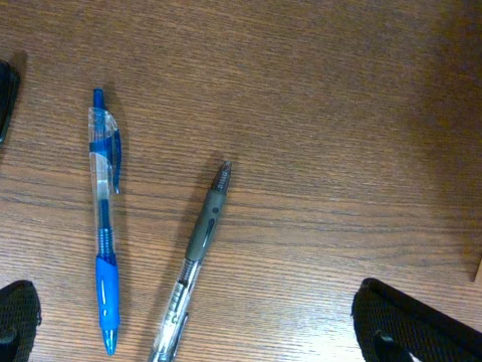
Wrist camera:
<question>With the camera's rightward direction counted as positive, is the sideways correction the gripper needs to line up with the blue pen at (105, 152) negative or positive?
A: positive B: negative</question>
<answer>B</answer>
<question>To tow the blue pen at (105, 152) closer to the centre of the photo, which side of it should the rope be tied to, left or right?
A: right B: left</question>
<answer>A</answer>
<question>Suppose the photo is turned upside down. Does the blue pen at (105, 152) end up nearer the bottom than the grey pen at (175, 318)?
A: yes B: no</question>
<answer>A</answer>
